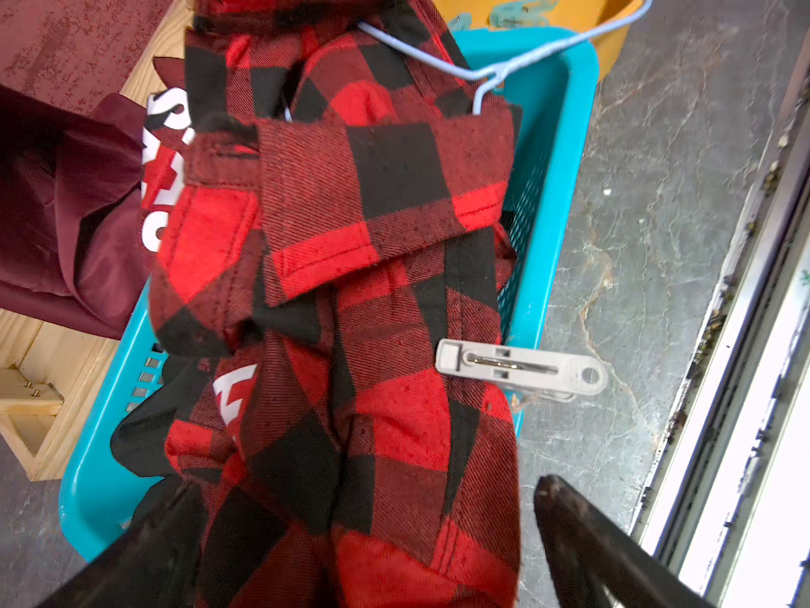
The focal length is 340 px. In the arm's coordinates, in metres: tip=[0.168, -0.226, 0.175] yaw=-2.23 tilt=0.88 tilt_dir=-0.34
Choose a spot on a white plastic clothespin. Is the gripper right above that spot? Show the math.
White plastic clothespin: pixel (527, 370)
Where the gripper would land: (400, 481)
Gap right in the image ≈ 0.046 m
Gap up in the image ≈ 0.035 m
Image right, in the arm's axes = (cos(yaw), sin(yaw)) = (cos(-2.23), sin(-2.23)) = (-0.612, -0.790)
Image up, in the arm's axes = (-sin(yaw), cos(yaw)) = (0.790, -0.612)
Move = gap right · image right + gap up · image up = 0.046 · (-0.612, -0.790) + 0.035 · (0.790, -0.612) = (-0.001, -0.058) m
Target = tip + move = (0.168, -0.226) + (-0.001, -0.058) = (0.167, -0.284) m
Distance to move = √((-0.001)² + (-0.058)²) = 0.058 m
Lined up (within 0.02 m)? 0.058 ≥ 0.02, so no
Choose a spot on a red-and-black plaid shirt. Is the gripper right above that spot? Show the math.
Red-and-black plaid shirt: pixel (335, 254)
Where the gripper would land: (400, 481)
Gap right in the image ≈ -0.014 m
Gap up in the image ≈ 0.074 m
Image right, in the arm's axes = (cos(yaw), sin(yaw)) = (cos(-2.23), sin(-2.23)) = (-0.612, -0.790)
Image up, in the arm's axes = (-sin(yaw), cos(yaw)) = (0.790, -0.612)
Move = gap right · image right + gap up · image up = -0.014 · (-0.612, -0.790) + 0.074 · (0.790, -0.612) = (0.067, -0.034) m
Target = tip + move = (0.168, -0.226) + (0.067, -0.034) = (0.235, -0.260) m
Distance to move = √(0.067² + (-0.034)²) = 0.075 m
Lined up (within 0.02 m)? 0.075 ≥ 0.02, so no
